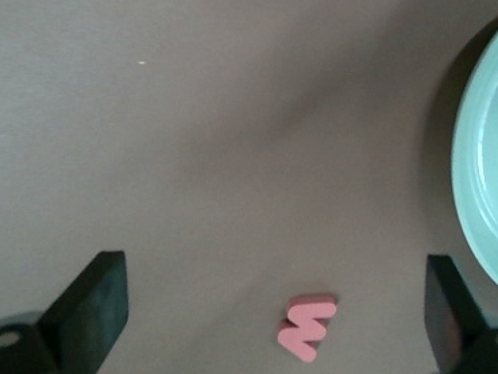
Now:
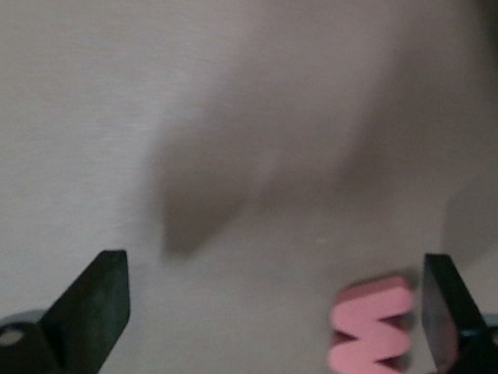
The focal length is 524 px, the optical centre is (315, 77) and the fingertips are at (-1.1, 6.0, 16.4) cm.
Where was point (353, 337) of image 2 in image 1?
[296, 325]
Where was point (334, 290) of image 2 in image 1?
[288, 297]
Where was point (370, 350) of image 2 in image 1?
[303, 334]
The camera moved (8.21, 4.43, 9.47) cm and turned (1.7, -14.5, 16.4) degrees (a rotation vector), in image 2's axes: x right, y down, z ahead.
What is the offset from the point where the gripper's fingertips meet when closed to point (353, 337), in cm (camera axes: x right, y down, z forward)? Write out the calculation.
Match in image 1: (296, 325)
Lens distortion: small
Without the rotation = (296, 325) rotated by (-1.7, 14.5, -16.4) degrees = (508, 330)
Shift in x = 508 - 353 = 155 px
Pixels from centre = 508 - 315 = 193 px
Depth = (focal length * move right - pixels from centre * move ahead) / shift = (524 * 8.21 - 193 * 9.47) / 155 = (4302.04 - 1827.71) / 155 = 2474.33 / 155 = 16.0 cm
Right of the camera = (x - centre x) * depth / focal length = (353 - 315) * 16.0 / 524 = 1.2 cm
Down from the camera = (y - centre y) * depth / focal length = (337 - 77) * 16.0 / 524 = 7.9 cm
From the fingertips = (right, down, depth) - fingertips = (1.2, 7.9, 16.0) - (-1.1, 6.0, 16.4) = (2.3, 1.9, -0.4) cm
Between the fingers? no
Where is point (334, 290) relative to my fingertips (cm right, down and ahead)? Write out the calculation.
Match in image 1: (288, 297)
Lens distortion: small
Without the rotation = (288, 297) rotated by (-1.7, 14.5, -16.4) degrees = (490, 303)
Shift in x = 490 - 334 = 156 px
Pixels from centre = 490 - 315 = 175 px
Depth = (focal length * move right - pixels from centre * move ahead) / shift = (524 * 8.21 - 175 * 9.47) / 156 = (4302.04 - 1657.25) / 156 = 2644.79 / 156 = 17.0 cm
Right of the camera = (x - centre x) * depth / focal length = (334 - 315) * 17.0 / 524 = 0.6 cm
Down from the camera = (y - centre y) * depth / focal length = (290 - 77) * 17.0 / 524 = 6.9 cm
From the fingertips = (right, down, depth) - fingertips = (0.6, 6.9, 17.0) - (-1.1, 6.0, 16.4) = (1.7, 0.9, 0.6) cm
Between the fingers? maybe
